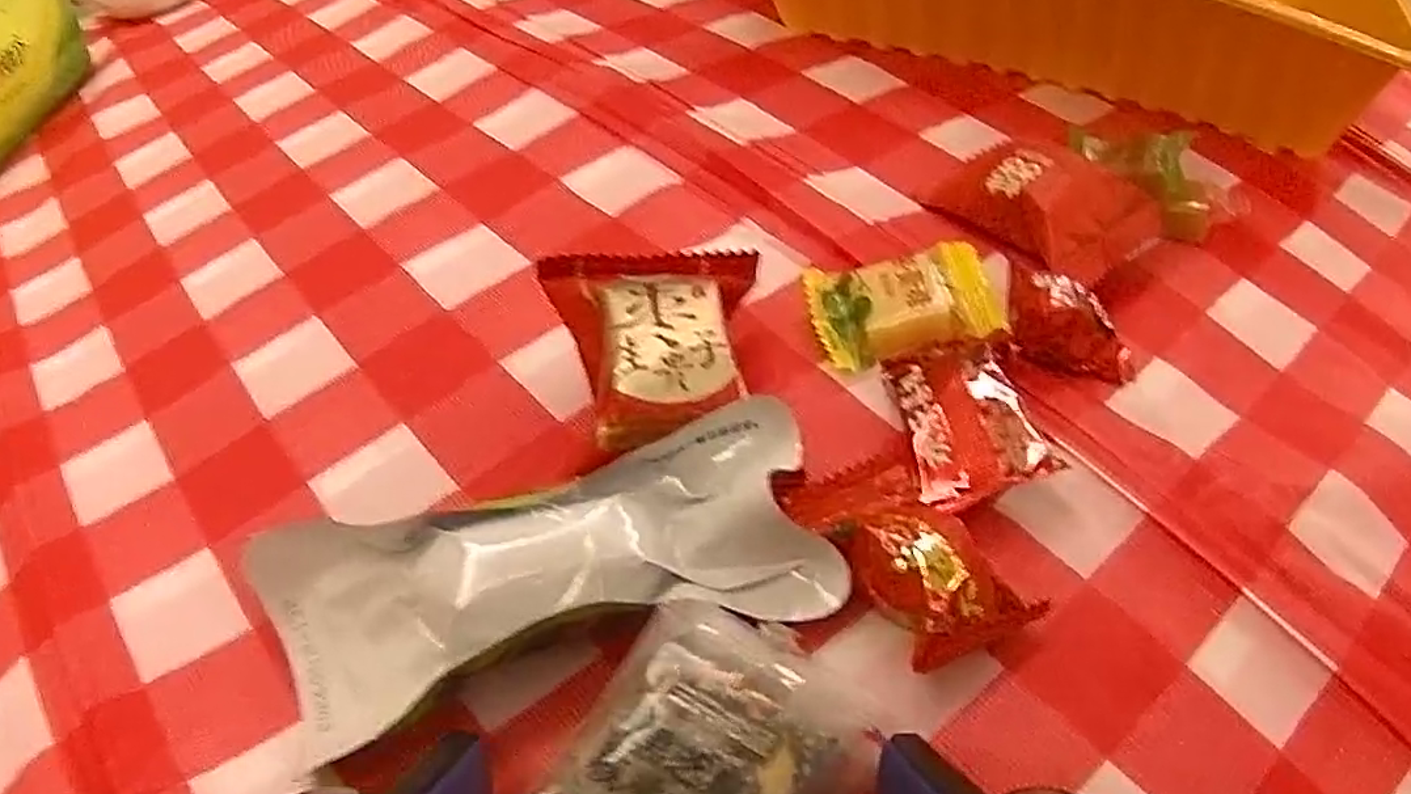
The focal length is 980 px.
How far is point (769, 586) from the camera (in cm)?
17.8
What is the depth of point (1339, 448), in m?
0.208
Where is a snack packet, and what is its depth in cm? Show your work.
Pixel: (895, 308)
Edge pixels: (812, 325), (987, 279)
Size in the image = sqrt((987 - 812)**2 + (325 - 279)**2) = 181 px
True size ~ 4.5 cm
Distance = focal length * true size / size in the image = 980 * 4.5 / 181 = 24.4 cm
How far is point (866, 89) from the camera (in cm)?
31.5
